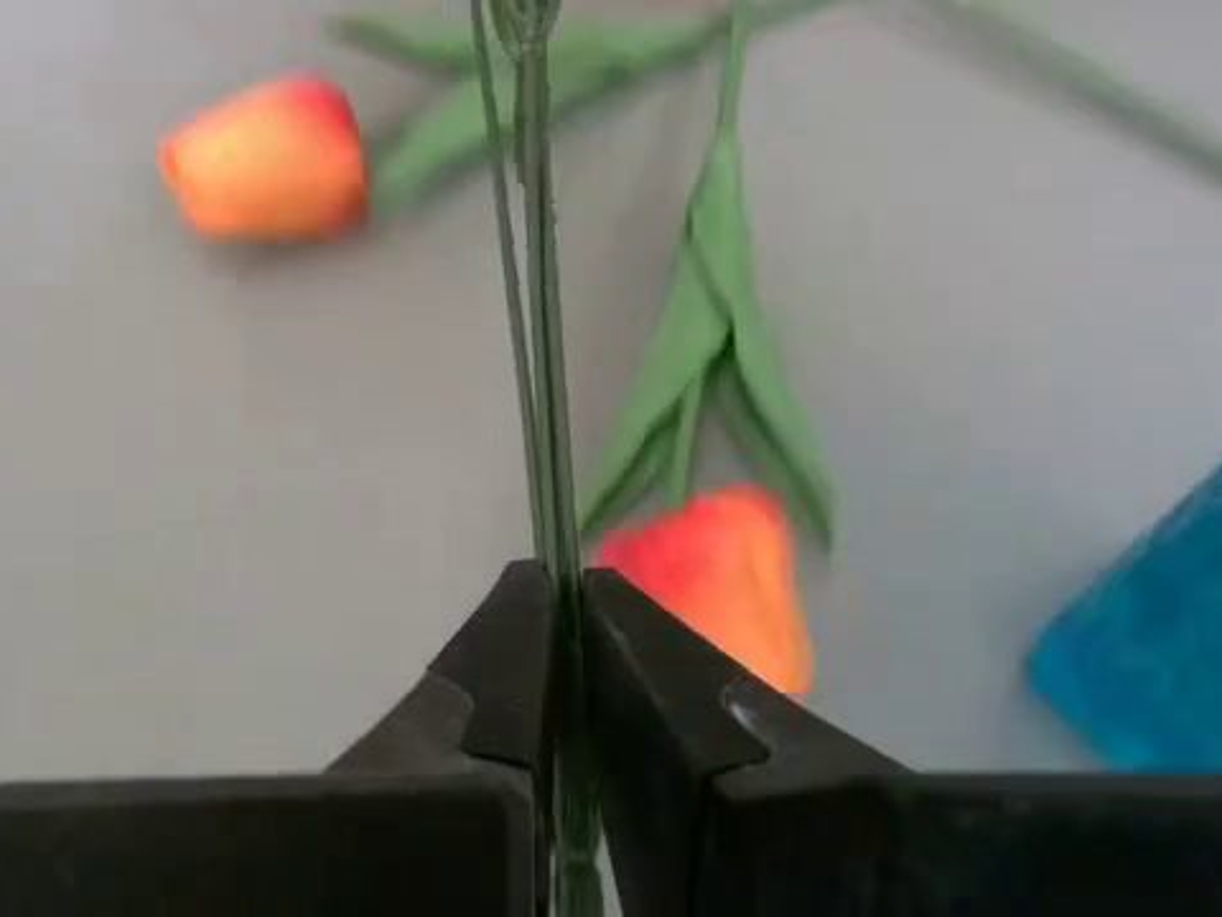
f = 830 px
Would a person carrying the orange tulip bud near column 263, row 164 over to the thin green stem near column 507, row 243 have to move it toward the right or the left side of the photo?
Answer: right
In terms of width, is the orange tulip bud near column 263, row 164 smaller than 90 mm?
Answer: Yes
